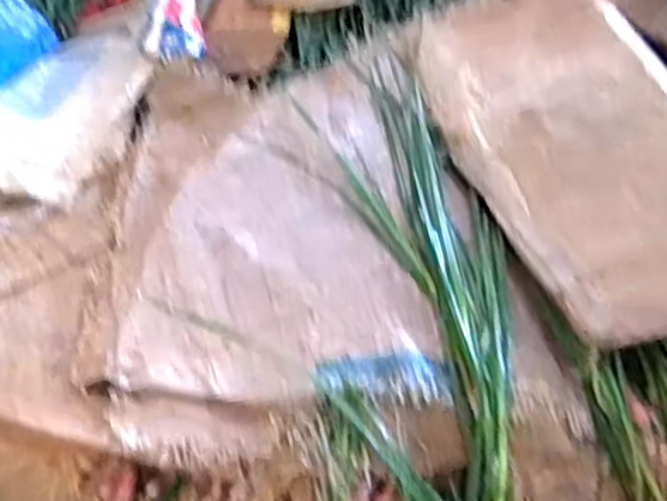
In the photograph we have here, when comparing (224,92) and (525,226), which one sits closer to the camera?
(525,226)

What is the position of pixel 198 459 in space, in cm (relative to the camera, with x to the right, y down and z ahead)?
(-10.3, 15.7, 61.1)

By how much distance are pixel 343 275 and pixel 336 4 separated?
51.8cm

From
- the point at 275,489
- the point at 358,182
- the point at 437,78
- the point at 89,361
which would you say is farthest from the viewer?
the point at 437,78

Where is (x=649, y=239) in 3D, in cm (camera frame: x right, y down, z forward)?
(24.5, -1.1, 69.5)

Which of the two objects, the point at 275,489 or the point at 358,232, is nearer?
the point at 275,489

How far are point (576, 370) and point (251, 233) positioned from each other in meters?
0.296

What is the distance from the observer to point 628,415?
2.179 ft

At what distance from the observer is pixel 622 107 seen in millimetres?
748

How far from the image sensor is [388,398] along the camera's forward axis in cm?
60.9

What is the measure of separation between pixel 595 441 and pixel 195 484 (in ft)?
0.981

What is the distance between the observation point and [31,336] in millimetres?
693

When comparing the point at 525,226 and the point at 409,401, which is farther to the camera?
the point at 525,226

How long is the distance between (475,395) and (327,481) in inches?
5.14

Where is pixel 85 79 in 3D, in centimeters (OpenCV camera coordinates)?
(-29.0, -20.0, 90.6)

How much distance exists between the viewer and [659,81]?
76.7 cm

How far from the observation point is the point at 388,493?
23.52 inches

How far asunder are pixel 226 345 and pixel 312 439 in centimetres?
11.6

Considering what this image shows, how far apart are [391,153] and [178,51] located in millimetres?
315

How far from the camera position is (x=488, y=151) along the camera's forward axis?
0.763m

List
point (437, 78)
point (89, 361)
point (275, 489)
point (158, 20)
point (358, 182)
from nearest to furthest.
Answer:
point (275, 489)
point (89, 361)
point (358, 182)
point (437, 78)
point (158, 20)

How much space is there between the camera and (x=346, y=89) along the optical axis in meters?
0.960

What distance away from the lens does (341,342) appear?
2.087ft
